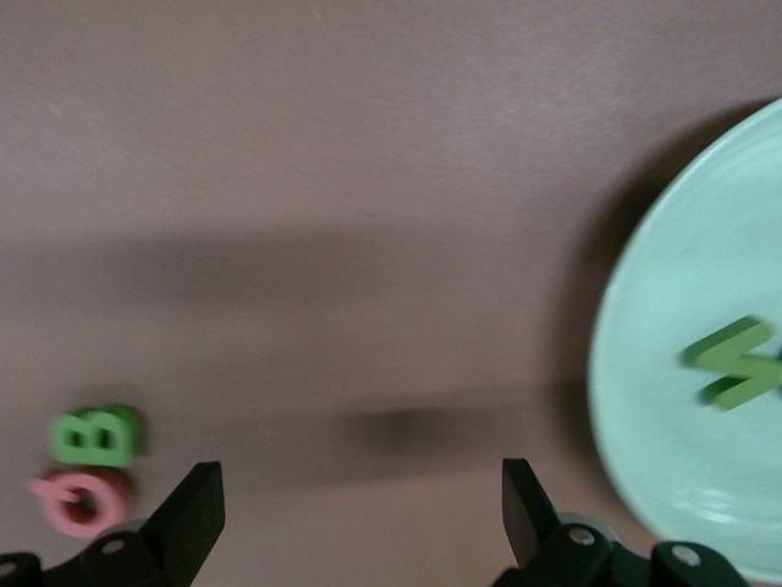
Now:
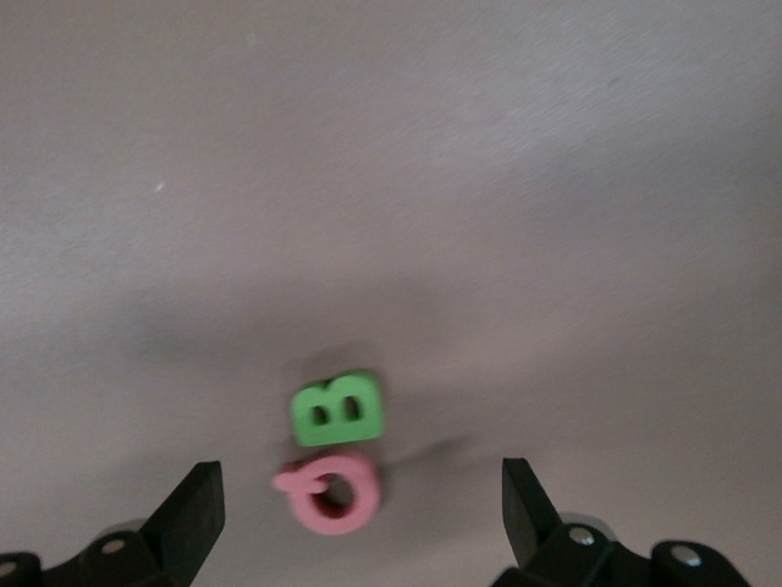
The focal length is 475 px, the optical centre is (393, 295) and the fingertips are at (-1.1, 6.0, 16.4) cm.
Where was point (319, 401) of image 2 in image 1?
[76, 427]
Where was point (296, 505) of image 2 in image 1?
[45, 507]
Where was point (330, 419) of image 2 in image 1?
[84, 444]
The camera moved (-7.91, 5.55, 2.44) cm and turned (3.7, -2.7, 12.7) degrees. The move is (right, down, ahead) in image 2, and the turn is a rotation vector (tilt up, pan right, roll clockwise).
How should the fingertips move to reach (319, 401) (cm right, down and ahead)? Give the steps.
In image 1: (76, 427)
Lens distortion: small
Without the rotation = (76, 427) rotated by (-3.7, 2.7, -12.7) degrees = (139, 521)
Parallax in x = 139 - 319 = -180 px
Pixels from centre = 139 - 393 = -254 px
Depth = (focal length × move right - pixels from centre × move ahead) / parallax = (475 × (-7.91) - (-254) × 2.44) / (-180) = (-3757.25 - (-619.76)) / (-180) = -3137.49 / (-180) = 17.4 cm
Right of the camera = (x - centre x) × depth / focal length = (319 - 393) × 17.4 / 475 = -2.7 cm
Down from the camera = (y - centre y) × depth / focal length = (401 - 295) × 17.4 / 475 = 3.9 cm
From the fingertips = (right, down, depth) - fingertips = (-2.7, 3.9, 17.4) - (-1.1, 6.0, 16.4) = (-1.6, -2.1, 1.0) cm
Is that point where the fingertips would close? no
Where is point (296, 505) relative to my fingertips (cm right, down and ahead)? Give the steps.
In image 1: (45, 507)
Lens distortion: small
Without the rotation = (45, 507) rotated by (-3.7, 2.7, -12.7) degrees = (124, 608)
Parallax in x = 124 - 296 = -172 px
Pixels from centre = 124 - 393 = -269 px
Depth = (focal length × move right - pixels from centre × move ahead) / parallax = (475 × (-7.91) - (-269) × 2.44) / (-172) = (-3757.25 - (-656.36)) / (-172) = -3100.89 / (-172) = 18.0 cm
Right of the camera = (x - centre x) × depth / focal length = (296 - 393) × 18.0 / 475 = -3.7 cm
Down from the camera = (y - centre y) × depth / focal length = (505 - 295) × 18.0 / 475 = 8.0 cm
From the fingertips = (right, down, depth) - fingertips = (-3.7, 8.0, 18.0) - (-1.1, 6.0, 16.4) = (-2.6, 2.0, 1.6) cm
Is that point where the fingertips would close? no
